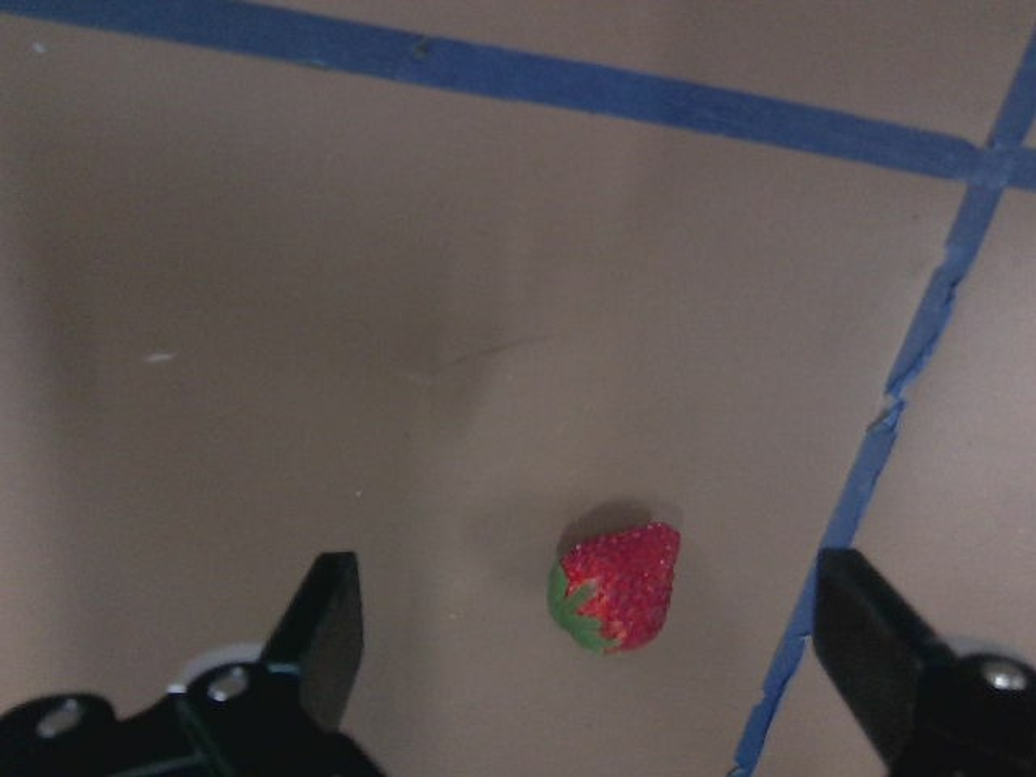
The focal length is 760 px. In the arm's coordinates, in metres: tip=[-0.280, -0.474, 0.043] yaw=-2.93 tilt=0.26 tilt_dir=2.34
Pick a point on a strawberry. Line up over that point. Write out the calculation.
Strawberry: pixel (612, 581)
Where the gripper would land: (554, 464)
Offset right in the picture: about 0.012 m
Offset up in the picture: about -0.022 m
Picture right, in the arm's axes = (cos(yaw), sin(yaw)) = (cos(-2.93), sin(-2.93)) = (-0.978, -0.210)
Picture up, in the arm's axes = (-sin(yaw), cos(yaw)) = (0.210, -0.978)
Move = offset right * picture right + offset up * picture up = 0.012 * (-0.978, -0.210) + (-0.022) * (0.210, -0.978) = (-0.016, 0.019) m
Goal = tip + move = (-0.280, -0.474) + (-0.016, 0.019) = (-0.296, -0.455) m
Distance to move = sqrt((-0.016)^2 + 0.019^2) = 0.025 m
Lined up to begin with (within 0.02 m)? 0.025 >= 0.02, so no
